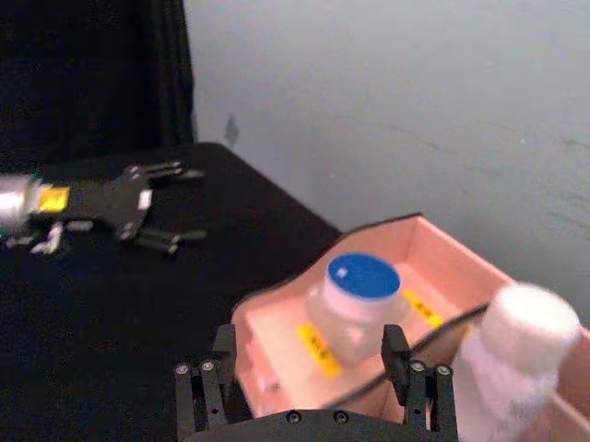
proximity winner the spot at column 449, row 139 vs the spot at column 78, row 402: The spot at column 78, row 402
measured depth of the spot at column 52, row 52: 741 mm
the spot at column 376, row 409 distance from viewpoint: 239 mm
